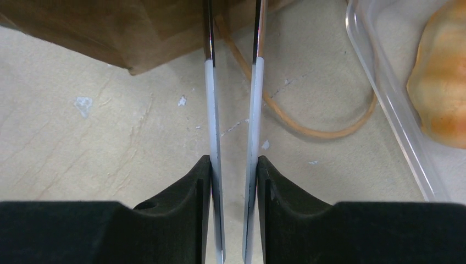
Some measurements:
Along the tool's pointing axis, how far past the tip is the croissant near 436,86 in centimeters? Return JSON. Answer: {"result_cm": 2.0}
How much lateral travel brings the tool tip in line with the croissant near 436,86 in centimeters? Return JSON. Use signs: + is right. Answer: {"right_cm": 11.1}
